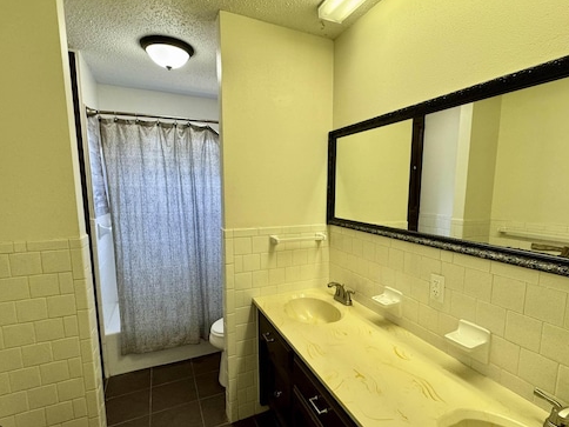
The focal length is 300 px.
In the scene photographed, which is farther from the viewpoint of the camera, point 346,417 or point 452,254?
point 452,254

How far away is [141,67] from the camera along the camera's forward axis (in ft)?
8.16

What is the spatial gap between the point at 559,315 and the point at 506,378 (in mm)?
315

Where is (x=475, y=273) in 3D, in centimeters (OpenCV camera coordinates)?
(73, 23, 107)

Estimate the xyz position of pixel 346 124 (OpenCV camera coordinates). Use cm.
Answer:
(40, -55, 189)

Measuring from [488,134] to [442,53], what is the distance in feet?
1.34

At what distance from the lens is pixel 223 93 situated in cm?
176

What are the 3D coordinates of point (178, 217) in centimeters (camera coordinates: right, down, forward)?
(-88, 4, 268)

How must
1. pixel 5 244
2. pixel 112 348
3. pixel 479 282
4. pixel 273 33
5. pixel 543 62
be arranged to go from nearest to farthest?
pixel 543 62 < pixel 479 282 < pixel 5 244 < pixel 273 33 < pixel 112 348

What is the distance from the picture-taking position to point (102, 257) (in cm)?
259

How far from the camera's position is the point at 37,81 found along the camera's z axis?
1.48 m

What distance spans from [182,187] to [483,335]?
2.39m

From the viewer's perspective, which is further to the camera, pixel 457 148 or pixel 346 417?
pixel 457 148

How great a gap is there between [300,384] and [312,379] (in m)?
0.18

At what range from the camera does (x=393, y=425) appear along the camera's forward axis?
2.74 ft

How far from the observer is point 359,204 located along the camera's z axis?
180 cm

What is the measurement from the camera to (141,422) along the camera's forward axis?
195 centimetres

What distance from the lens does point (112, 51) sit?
223 cm

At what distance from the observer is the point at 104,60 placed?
2.39m

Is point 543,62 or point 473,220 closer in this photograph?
point 543,62

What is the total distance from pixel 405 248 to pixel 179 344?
216 centimetres

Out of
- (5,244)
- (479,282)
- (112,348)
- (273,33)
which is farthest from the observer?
(112,348)

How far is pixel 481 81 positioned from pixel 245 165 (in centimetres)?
122
